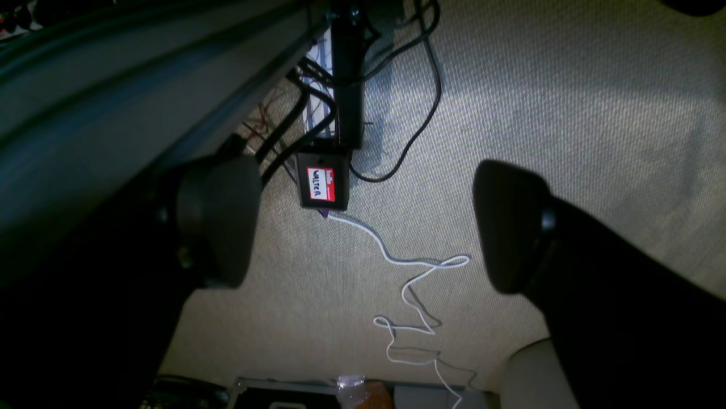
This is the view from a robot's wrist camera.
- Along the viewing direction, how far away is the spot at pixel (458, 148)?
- 61.1 cm.
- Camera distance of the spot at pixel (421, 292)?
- 90.0 cm.
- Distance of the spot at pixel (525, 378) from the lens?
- 99.8 cm.
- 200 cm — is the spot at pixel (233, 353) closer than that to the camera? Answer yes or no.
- Yes.
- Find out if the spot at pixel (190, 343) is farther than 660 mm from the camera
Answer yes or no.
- Yes.
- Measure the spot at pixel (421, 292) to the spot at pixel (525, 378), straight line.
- 47.9 cm.
